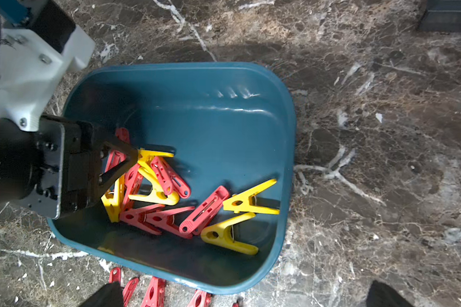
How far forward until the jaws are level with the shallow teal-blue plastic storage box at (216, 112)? about 19.7 centimeters
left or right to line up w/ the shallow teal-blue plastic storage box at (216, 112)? left
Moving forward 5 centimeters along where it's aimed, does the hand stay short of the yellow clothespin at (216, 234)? yes
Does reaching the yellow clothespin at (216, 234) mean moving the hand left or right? left
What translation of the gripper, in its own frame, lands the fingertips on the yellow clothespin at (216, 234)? left 2.8 centimeters; down 8.7 centimeters; forward 12.0 centimeters
